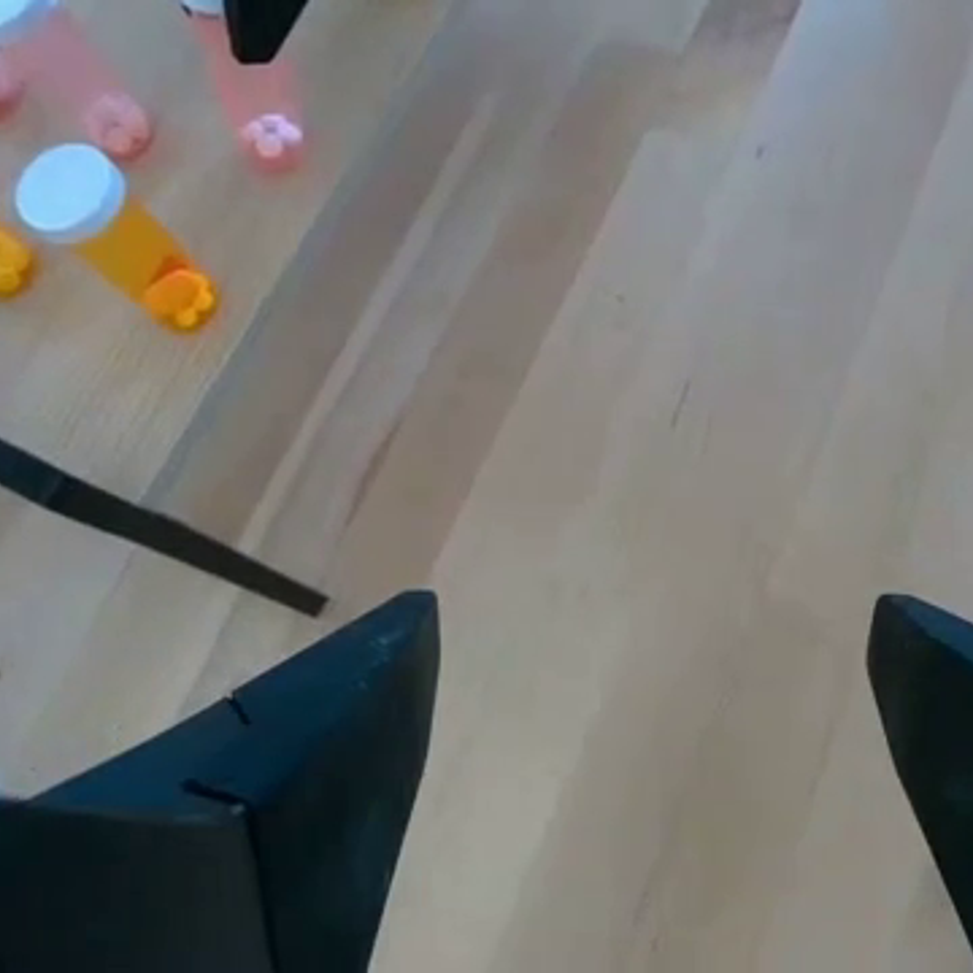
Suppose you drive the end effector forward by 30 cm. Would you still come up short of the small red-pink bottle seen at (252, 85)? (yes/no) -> no
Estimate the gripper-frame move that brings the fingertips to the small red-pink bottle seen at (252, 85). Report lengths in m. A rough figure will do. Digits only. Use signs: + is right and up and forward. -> [-0.12, 0.09, 0.22]
